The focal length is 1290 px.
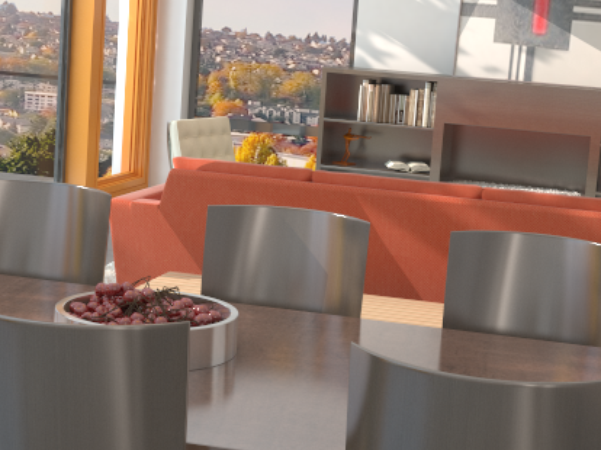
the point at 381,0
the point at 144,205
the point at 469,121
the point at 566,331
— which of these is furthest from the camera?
the point at 381,0

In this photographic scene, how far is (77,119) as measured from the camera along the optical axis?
959 cm

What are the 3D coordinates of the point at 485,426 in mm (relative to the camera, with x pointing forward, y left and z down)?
(2052, -297, 322)

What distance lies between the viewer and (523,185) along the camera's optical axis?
377 inches

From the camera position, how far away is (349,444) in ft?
7.39

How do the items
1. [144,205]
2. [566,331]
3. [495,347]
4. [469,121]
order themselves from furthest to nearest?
[469,121] > [144,205] > [566,331] > [495,347]

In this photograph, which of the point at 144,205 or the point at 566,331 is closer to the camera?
the point at 566,331

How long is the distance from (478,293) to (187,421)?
4.11ft

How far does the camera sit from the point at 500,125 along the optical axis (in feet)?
31.3

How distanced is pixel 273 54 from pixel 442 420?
8.81 meters

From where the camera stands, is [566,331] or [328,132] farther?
[328,132]

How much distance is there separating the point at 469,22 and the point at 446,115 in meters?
0.81

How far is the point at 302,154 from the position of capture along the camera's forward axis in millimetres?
10757

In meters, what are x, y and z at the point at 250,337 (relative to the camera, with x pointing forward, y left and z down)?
(3.25, 0.12, 0.28)

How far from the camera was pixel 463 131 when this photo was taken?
9.63m

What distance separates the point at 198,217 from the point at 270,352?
277 centimetres

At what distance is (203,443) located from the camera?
7.97ft

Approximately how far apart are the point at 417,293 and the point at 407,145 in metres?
4.71

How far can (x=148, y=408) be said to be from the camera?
2288 mm

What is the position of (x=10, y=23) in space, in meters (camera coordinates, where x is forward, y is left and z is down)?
(8.67, 1.92, -1.34)

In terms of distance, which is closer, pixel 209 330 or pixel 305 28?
pixel 209 330

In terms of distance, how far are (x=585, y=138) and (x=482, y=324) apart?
6.12 metres

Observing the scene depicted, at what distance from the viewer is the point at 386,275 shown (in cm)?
569
